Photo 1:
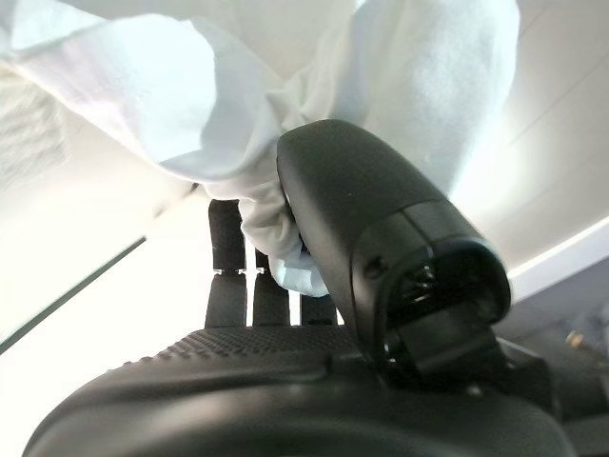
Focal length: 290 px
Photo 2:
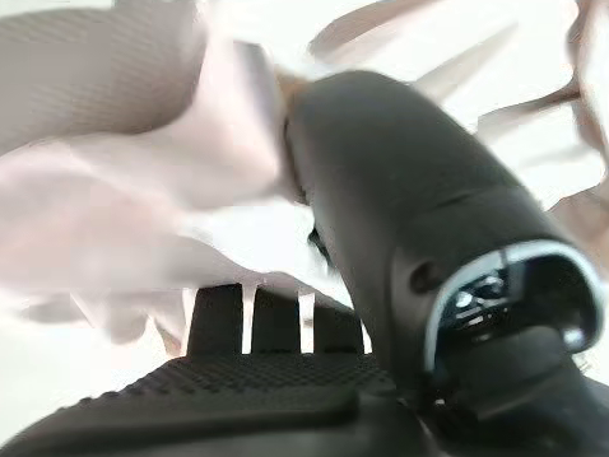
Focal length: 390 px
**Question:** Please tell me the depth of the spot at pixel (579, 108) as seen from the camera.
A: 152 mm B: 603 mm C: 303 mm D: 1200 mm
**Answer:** A: 152 mm

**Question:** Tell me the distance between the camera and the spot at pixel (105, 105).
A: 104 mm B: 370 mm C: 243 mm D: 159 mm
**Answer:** D: 159 mm

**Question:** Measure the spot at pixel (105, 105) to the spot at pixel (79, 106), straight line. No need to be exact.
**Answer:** 10 mm

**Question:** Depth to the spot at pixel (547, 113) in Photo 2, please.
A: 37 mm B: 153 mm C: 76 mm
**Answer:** B: 153 mm

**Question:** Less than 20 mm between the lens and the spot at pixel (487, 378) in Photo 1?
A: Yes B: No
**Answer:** B: No

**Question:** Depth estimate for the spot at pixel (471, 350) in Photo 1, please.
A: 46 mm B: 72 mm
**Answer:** A: 46 mm

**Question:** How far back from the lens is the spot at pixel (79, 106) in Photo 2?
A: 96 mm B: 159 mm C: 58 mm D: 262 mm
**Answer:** B: 159 mm

